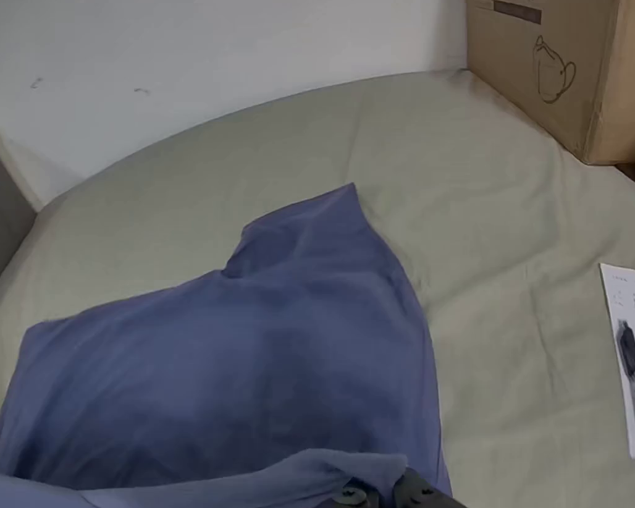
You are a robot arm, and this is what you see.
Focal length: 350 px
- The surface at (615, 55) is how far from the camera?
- about 32.3 cm
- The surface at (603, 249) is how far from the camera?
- about 31.3 cm
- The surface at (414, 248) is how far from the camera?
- about 38.2 cm
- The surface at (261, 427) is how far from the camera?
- about 27.2 cm
